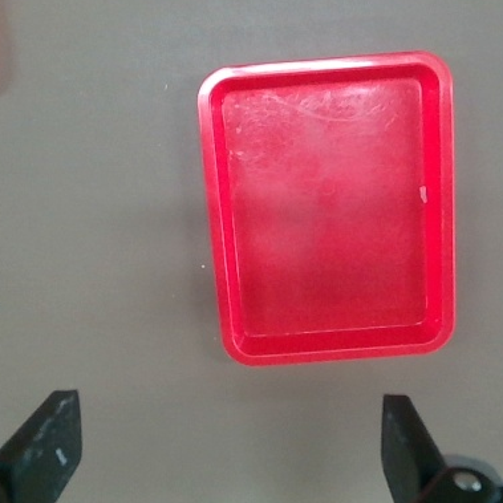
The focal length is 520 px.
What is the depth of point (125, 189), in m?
0.58
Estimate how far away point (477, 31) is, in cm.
54.3
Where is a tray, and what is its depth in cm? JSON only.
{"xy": [327, 153], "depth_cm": 56.9}
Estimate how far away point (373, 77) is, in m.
0.55
